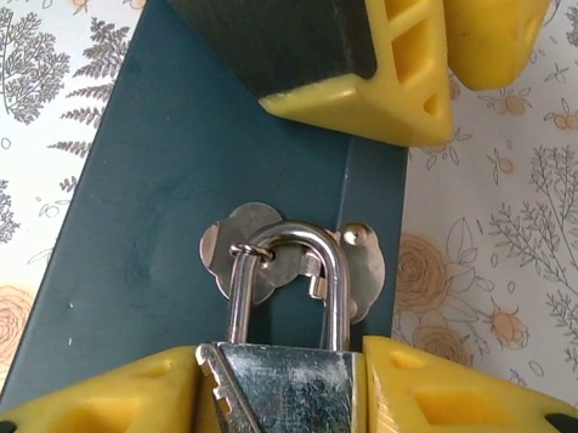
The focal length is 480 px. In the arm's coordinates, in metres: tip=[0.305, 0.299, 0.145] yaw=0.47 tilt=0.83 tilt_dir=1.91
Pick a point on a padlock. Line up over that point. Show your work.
Padlock: pixel (302, 385)
Going straight down, the gripper lands at: (276, 365)
Offset right in the image: about 0.002 m
Offset up in the image: about -0.003 m
Image right, in the arm's axes = (cos(yaw), sin(yaw)) = (cos(0.47), sin(0.47)) = (0.892, 0.453)
Image up, in the arm's axes = (-sin(yaw), cos(yaw)) = (-0.453, 0.892)
Move = offset right * image right + offset up * image up = 0.002 * (0.892, 0.453) + (-0.003) * (-0.453, 0.892) = (0.003, -0.002) m
Target = tip + move = (0.305, 0.299) + (0.003, -0.002) = (0.308, 0.297) m
Distance to move = sqrt(0.003^2 + (-0.002)^2) = 0.004 m
Lined up before moving (within 0.02 m)? 0.004 < 0.02, so yes
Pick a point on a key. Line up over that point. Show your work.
Key: pixel (242, 416)
Going straight down, the gripper lands at: (276, 365)
Offset right in the image: about -0.009 m
Offset up in the image: about -0.008 m
Image right, in the arm's axes = (cos(yaw), sin(yaw)) = (cos(0.47), sin(0.47)) = (0.892, 0.453)
Image up, in the arm's axes = (-sin(yaw), cos(yaw)) = (-0.453, 0.892)
Move = offset right * image right + offset up * image up = -0.009 * (0.892, 0.453) + (-0.008) * (-0.453, 0.892) = (-0.004, -0.011) m
Target = tip + move = (0.305, 0.299) + (-0.004, -0.011) = (0.301, 0.288) m
Distance to move = sqrt((-0.004)^2 + (-0.011)^2) = 0.012 m
Lined up before moving (within 0.02 m)? 0.012 < 0.02, so yes
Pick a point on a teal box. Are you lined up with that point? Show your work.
Teal box: pixel (194, 174)
Going straight down, the gripper lands at: (276, 365)
Offset right in the image: about -0.018 m
Offset up in the image: about 0.043 m
Image right, in the arm's axes = (cos(yaw), sin(yaw)) = (cos(0.47), sin(0.47)) = (0.892, 0.453)
Image up, in the arm's axes = (-sin(yaw), cos(yaw)) = (-0.453, 0.892)
Move = offset right * image right + offset up * image up = -0.018 * (0.892, 0.453) + 0.043 * (-0.453, 0.892) = (-0.036, 0.030) m
Target = tip + move = (0.305, 0.299) + (-0.036, 0.030) = (0.269, 0.329) m
Distance to move = sqrt((-0.036)^2 + 0.030^2) = 0.047 m
Lined up (within 0.02 m)? 0.047 >= 0.02, so no
